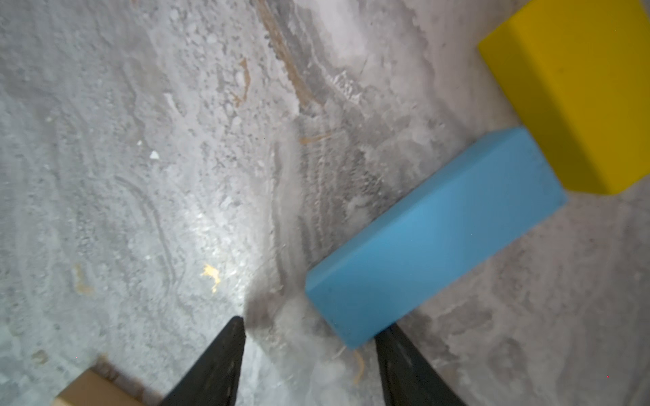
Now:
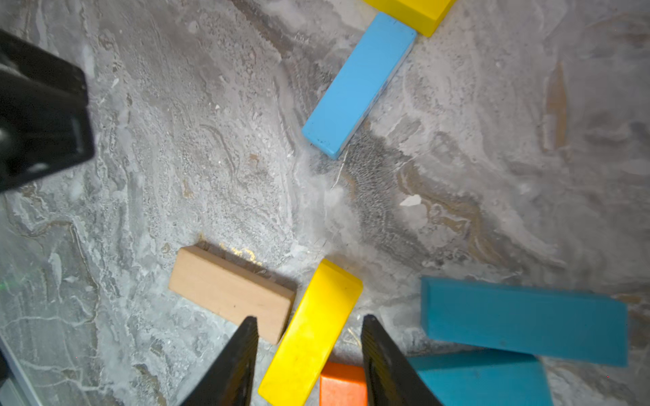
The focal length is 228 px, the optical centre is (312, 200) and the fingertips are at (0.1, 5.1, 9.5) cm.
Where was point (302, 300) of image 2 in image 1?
out of view
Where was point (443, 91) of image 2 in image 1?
[543, 284]
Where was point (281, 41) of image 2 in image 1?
[305, 75]
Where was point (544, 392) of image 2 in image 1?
out of view
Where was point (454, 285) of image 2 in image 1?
out of view
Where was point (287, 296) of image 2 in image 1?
out of view
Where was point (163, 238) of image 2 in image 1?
[35, 341]
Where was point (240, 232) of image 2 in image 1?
[172, 373]
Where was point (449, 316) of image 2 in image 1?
out of view
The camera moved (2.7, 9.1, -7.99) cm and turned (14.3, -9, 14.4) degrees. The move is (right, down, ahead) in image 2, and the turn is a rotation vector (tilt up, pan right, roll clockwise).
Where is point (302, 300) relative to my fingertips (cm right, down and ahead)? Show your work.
Same point in image 1: out of view, so can't triangulate
Depth by eye ≈ 14.3 cm
Right of the camera ≈ -0.6 cm
Down from the camera ≈ 5.9 cm
Offset = (right, down, depth) − fingertips = (-0.6, 5.9, 14.3) − (0.1, 5.1, 9.5) = (-0.7, 0.8, 4.8) cm
If I closed now, would that point be between the fingertips? no
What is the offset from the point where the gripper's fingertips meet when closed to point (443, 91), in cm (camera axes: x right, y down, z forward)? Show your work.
Same point in image 1: (543, 284)
Lens distortion: small
With the camera's turn undone = (543, 284) rotated by (-14.3, 9, -14.4) degrees = (695, 293)
Parallax in x = 695 − 443 = 252 px
Pixels from centre = 695 − 312 = 383 px
Depth = (focal length × move right − pixels from centre × move ahead) / parallax = (228 × 2.7 − 383 × (-7.99)) / 252 = (615.6 − (-3060.17)) / 252 = 3675.77 / 252 = 14.6 cm
Right of the camera ≈ 8.5 cm
Down from the camera ≈ -6.5 cm
Offset = (right, down, depth) − fingertips = (8.5, -6.5, 14.6) − (0.1, 5.1, 9.5) = (8.4, -11.6, 5.1) cm
If I closed now, would that point be between the fingertips? no
